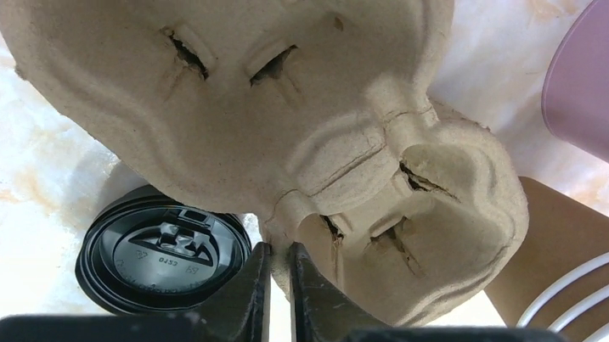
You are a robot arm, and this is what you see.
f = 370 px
Does the moulded grey-brown pulp cup carrier @ column 253, row 110 sit on the left-hand side of the gripper in this picture? Reply YES or NO.
Answer: YES
Figure out the distance from the fingertips to the loose round black plastic lid @ column 160, row 255.
Answer: approx. 87 mm
How far away is the pink cup @ column 594, row 85 from the hand's fingertips?
Answer: approx. 179 mm
What's the approach-axis offset to the moulded grey-brown pulp cup carrier @ column 253, row 110 from the fingertips?
Answer: approx. 41 mm
